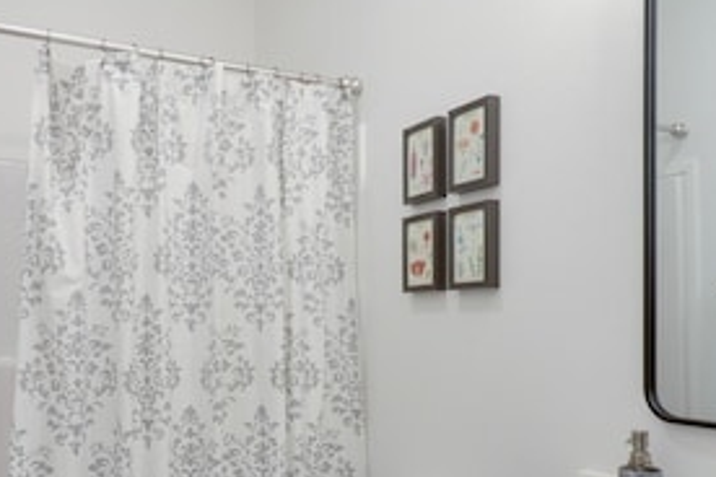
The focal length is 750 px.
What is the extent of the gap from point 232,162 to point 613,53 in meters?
0.98

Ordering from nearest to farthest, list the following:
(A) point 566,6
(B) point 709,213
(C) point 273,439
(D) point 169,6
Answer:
(B) point 709,213 < (A) point 566,6 < (C) point 273,439 < (D) point 169,6

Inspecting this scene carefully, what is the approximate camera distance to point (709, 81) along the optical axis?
136 centimetres

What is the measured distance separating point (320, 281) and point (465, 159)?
0.56 m

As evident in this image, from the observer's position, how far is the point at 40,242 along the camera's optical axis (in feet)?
5.79

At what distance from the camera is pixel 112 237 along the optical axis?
185 cm

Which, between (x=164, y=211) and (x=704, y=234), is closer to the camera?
(x=704, y=234)

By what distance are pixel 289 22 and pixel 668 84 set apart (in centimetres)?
164

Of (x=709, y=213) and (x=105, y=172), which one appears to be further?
(x=105, y=172)

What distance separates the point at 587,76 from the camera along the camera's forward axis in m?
1.57

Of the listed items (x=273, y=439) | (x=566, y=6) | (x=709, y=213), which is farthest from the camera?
(x=273, y=439)

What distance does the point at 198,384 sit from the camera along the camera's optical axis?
189cm

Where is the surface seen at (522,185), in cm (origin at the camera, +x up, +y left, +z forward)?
(10, -35, 169)

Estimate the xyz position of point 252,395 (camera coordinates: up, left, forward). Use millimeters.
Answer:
(-427, 287, 1970)

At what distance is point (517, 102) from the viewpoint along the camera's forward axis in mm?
1727

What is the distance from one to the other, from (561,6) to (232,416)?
1226 millimetres

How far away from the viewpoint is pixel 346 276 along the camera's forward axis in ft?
7.14

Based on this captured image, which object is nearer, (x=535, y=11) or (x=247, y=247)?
(x=535, y=11)

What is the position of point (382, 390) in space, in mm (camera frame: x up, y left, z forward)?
(-435, -66, 2098)

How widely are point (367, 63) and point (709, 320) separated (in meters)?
1.29

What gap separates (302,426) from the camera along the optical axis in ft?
6.65

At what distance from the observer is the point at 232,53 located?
2997 mm

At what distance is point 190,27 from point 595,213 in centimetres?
192
